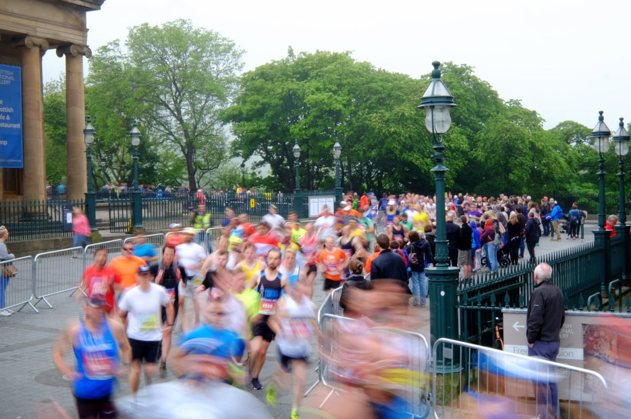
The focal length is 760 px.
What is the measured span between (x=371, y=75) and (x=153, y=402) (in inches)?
2350

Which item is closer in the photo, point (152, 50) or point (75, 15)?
point (75, 15)

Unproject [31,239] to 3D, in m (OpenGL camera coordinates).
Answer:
(-10.62, -1.14, -28.94)

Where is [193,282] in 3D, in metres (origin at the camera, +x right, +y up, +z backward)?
(-2.41, -1.44, -15.15)

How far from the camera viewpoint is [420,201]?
117 feet

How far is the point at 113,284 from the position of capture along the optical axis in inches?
445

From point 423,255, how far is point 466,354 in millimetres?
7847

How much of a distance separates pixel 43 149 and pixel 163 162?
130ft

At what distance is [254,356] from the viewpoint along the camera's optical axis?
10.4 meters

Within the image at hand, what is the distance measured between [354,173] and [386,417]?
61.5 meters

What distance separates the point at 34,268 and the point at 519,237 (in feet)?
43.6

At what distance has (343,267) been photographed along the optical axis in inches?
587

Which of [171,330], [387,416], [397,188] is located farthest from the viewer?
[397,188]

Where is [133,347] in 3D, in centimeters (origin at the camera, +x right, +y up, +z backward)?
(-232, -175, -979)

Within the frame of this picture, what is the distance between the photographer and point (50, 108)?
69.6 meters

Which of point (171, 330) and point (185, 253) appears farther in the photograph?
point (185, 253)

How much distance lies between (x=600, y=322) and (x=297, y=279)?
4158 millimetres

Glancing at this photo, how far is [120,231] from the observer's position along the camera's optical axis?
1344 inches

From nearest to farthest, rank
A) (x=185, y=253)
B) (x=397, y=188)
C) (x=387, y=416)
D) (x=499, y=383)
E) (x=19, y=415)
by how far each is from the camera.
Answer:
1. (x=387, y=416)
2. (x=499, y=383)
3. (x=19, y=415)
4. (x=185, y=253)
5. (x=397, y=188)

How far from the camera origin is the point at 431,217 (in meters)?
33.9

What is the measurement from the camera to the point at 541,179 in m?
65.8

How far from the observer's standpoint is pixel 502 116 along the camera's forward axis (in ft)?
219

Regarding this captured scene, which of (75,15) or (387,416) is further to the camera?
(75,15)
